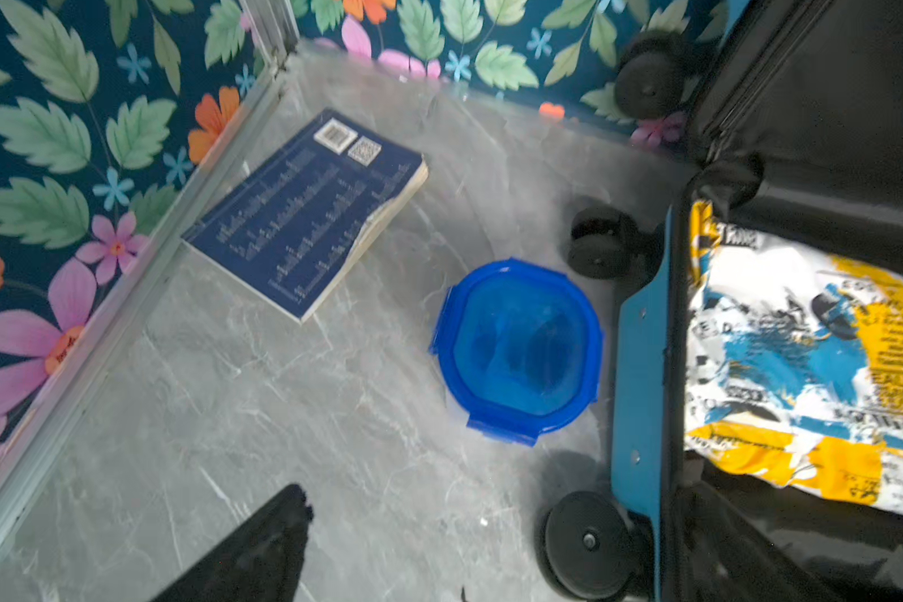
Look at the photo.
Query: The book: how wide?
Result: I'd say 183 millimeters.
